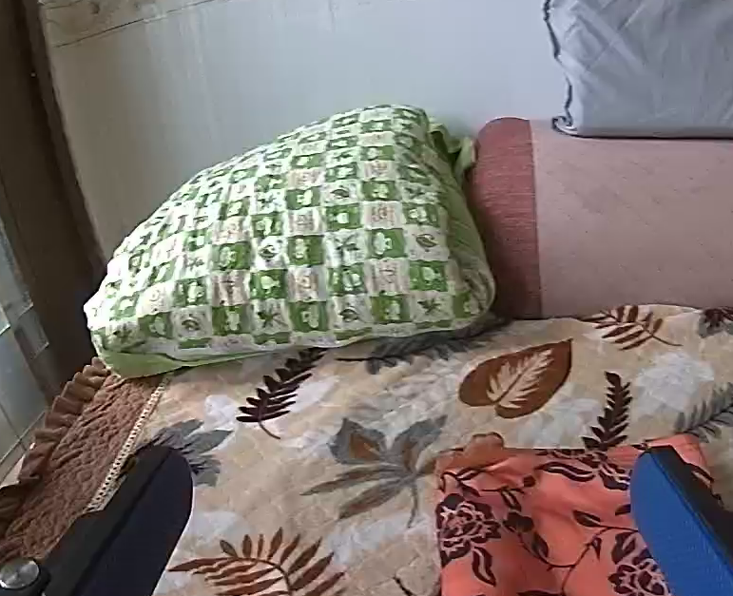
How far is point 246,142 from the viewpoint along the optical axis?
1117 mm

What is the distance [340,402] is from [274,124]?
2.121 feet

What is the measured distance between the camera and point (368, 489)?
54.1 centimetres

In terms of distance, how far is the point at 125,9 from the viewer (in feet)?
3.392

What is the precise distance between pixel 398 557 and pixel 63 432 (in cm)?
44.9

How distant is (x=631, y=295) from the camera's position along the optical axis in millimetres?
751

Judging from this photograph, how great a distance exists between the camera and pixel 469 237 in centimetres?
77.4

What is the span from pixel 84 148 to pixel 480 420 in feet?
3.500

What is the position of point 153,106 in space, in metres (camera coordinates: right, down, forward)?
(-0.452, -0.397, 1.123)

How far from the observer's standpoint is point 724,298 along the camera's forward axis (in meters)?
0.715

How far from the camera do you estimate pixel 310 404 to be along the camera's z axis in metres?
0.662

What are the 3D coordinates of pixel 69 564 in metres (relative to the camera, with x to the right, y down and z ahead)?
(-0.047, 0.041, 0.076)

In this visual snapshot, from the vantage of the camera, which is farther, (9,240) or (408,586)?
(9,240)

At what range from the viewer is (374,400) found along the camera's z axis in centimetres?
64.9

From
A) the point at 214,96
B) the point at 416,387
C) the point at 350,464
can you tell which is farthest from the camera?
the point at 214,96

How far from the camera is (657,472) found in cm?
9.8

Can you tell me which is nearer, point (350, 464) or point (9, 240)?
point (350, 464)

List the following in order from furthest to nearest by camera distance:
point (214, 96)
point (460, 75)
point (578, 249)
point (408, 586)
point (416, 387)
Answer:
point (214, 96), point (460, 75), point (578, 249), point (416, 387), point (408, 586)

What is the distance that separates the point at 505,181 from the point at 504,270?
132 mm

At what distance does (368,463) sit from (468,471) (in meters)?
0.128

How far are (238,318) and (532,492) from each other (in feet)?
1.295

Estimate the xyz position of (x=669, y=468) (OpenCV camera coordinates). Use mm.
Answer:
(57, 33, 97)
